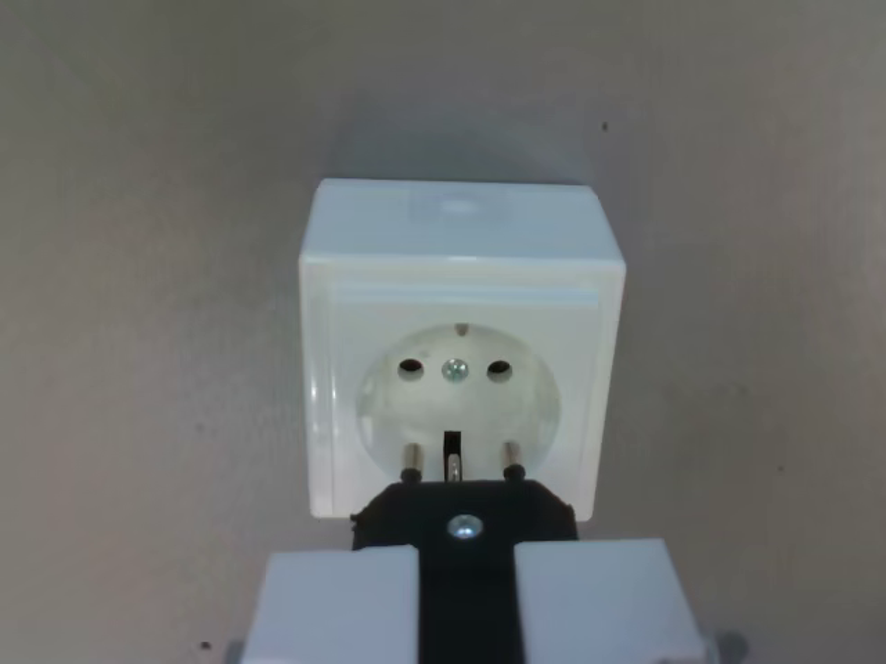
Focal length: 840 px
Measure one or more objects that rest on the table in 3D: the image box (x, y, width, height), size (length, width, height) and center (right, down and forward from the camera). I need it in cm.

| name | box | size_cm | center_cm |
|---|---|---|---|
| white power socket | [300, 180, 326, 340] | [5.9, 5.8, 5.1] | [0.2, 0.1, 18.4] |

